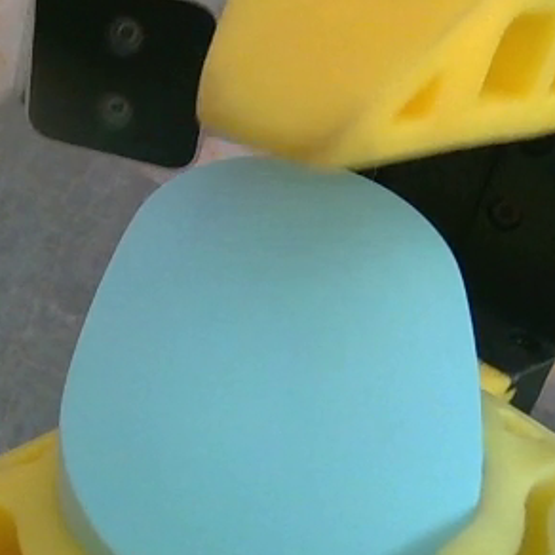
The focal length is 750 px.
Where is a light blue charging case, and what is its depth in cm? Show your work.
Location: (272, 421)
Edge pixels: (63, 394), (478, 394)
Size in pixels = 478 - 63 = 415 px
Physical size ≈ 3.9 cm
Distance from the camera = focal length × physical size / size in pixels = 750 × 3.9 / 415 = 7.0 cm
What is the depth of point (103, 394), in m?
0.068
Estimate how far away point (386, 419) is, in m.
0.067
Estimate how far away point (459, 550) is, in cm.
5.9
